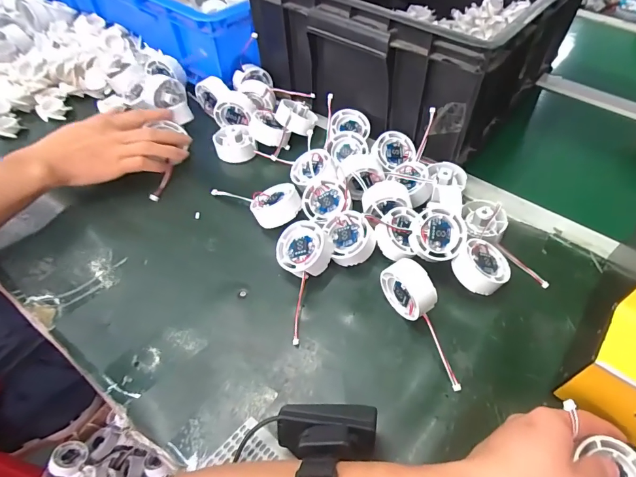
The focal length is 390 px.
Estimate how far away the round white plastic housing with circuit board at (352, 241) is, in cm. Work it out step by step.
Edges: (343, 211), (357, 264)
Real span ≈ 5.9 cm
Span in the image = √((357 − 343)² + (264 − 211)²) = 55 px
Depth = focal length × real span ÷ span in the image = 390 × 5.9 ÷ 55 = 41.8 cm
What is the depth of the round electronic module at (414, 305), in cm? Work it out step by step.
Edges: (382, 270), (461, 389)
Real span ≈ 12.9 cm
Span in the image = √((461 − 382)² + (389 − 270)²) = 143 px
Depth = focal length × real span ÷ span in the image = 390 × 12.9 ÷ 143 = 35.2 cm
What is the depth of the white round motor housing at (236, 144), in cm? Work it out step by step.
Edges: (213, 144), (254, 144)
Real span ≈ 5.5 cm
Span in the image = 254 − 213 = 41 px
Depth = focal length × real span ÷ span in the image = 390 × 5.5 ÷ 41 = 52.3 cm
